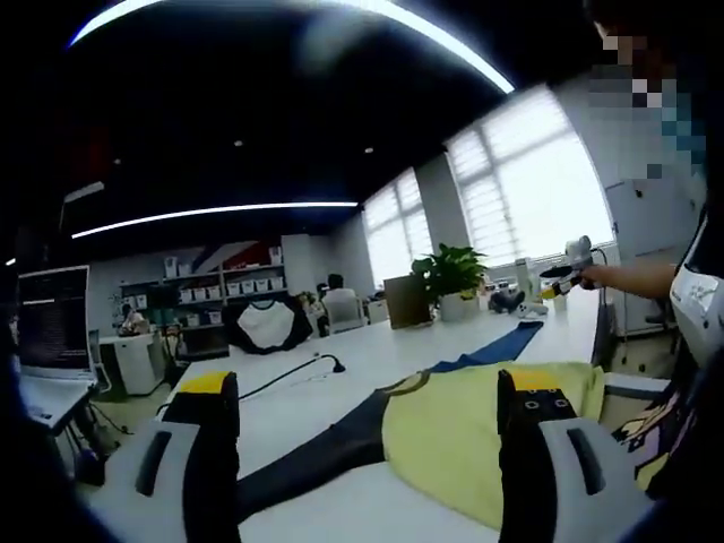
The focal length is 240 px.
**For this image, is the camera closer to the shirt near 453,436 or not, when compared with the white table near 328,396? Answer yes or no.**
Yes.

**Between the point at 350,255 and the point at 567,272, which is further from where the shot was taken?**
The point at 350,255.

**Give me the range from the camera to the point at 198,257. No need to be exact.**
4.4 m.

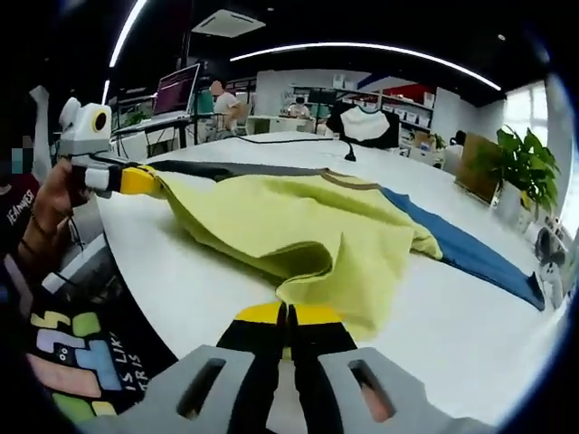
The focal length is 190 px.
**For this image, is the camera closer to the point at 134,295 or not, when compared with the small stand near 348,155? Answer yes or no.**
Yes.

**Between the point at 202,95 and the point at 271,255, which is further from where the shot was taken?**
The point at 202,95.

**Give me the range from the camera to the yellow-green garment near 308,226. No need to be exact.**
0.2 m.

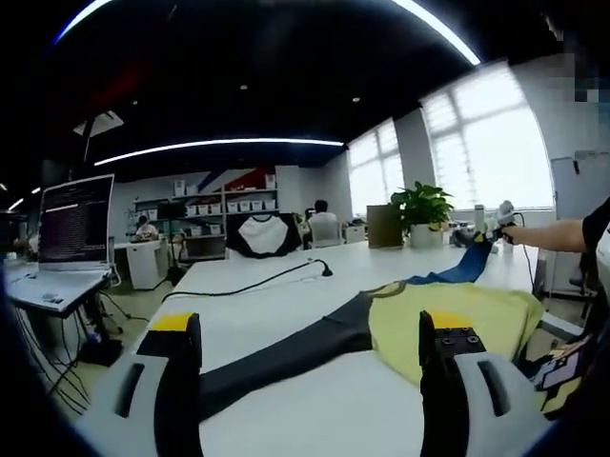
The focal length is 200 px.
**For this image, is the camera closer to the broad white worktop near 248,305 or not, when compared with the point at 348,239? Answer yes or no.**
Yes.

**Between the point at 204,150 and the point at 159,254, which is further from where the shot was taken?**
The point at 204,150.

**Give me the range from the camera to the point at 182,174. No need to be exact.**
4.6 m.

